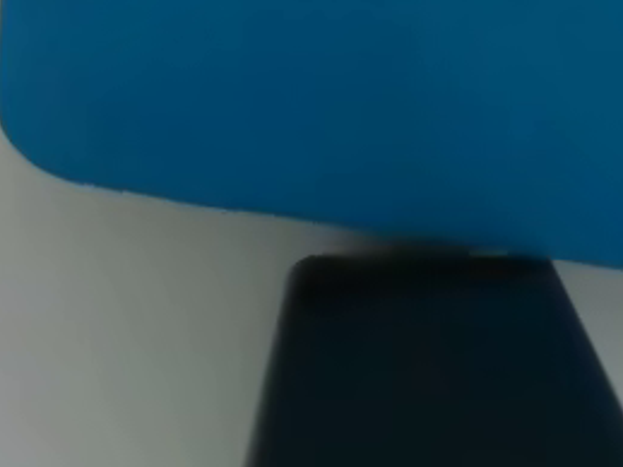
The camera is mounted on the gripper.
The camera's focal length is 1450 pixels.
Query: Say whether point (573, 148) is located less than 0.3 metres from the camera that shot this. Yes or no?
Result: Yes.
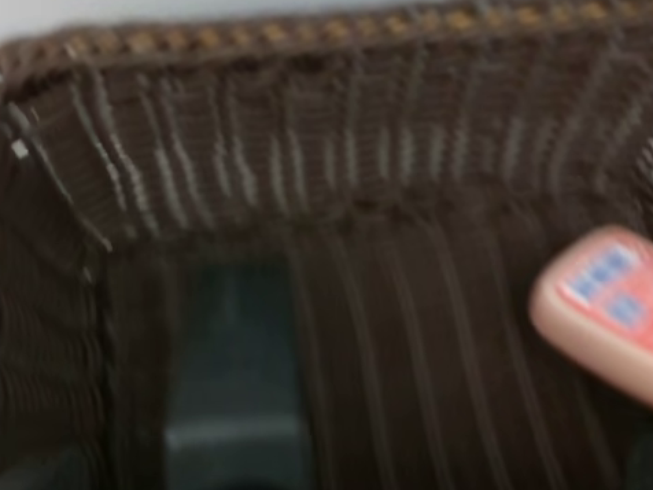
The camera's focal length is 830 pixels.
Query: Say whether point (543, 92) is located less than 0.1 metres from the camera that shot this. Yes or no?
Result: No.
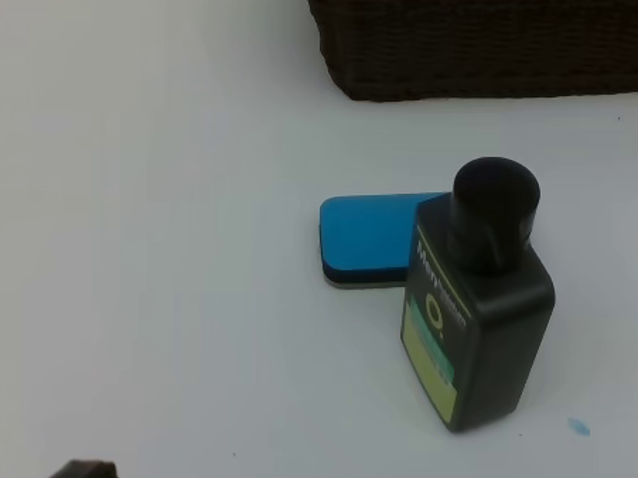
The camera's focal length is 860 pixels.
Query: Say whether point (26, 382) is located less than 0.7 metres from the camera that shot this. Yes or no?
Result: Yes.
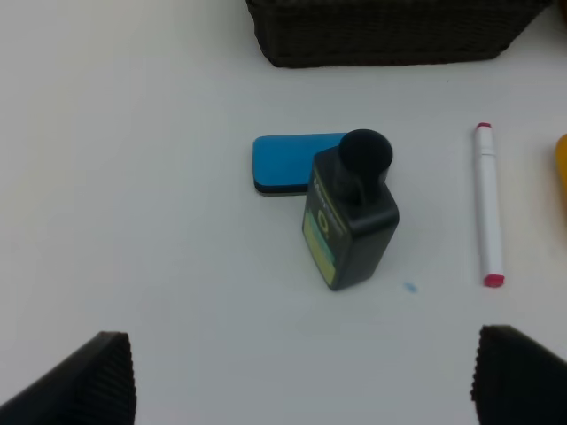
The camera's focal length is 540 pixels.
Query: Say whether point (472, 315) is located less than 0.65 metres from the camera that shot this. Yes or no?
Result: Yes.
